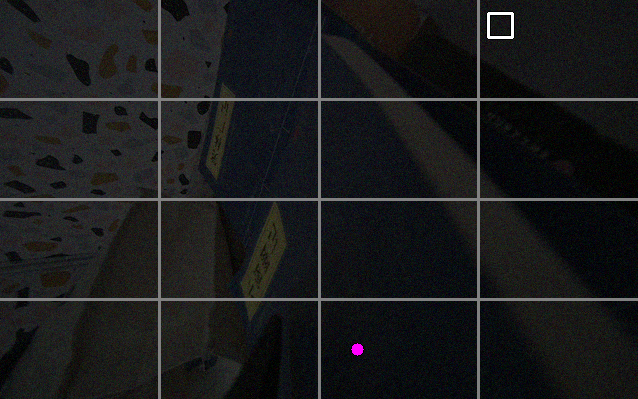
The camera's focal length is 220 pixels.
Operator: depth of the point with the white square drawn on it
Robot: Around 9.8 centimeters.
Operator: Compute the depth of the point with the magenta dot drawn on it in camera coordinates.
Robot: Roughly 7.8 centimeters from the viewpoint.
